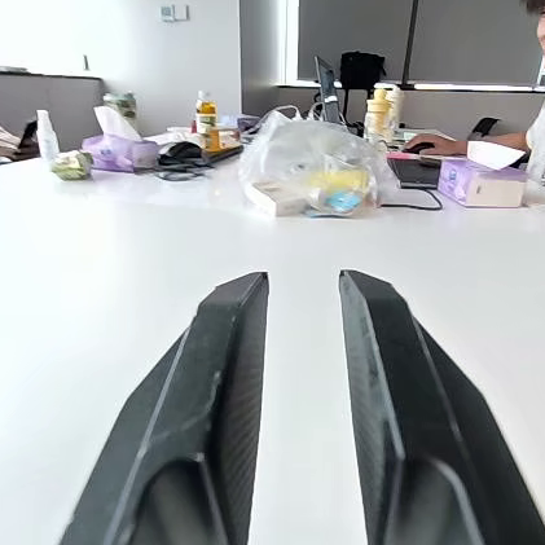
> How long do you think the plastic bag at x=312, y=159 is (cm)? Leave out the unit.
24.6
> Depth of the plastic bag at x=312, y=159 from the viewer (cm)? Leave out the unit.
64.4
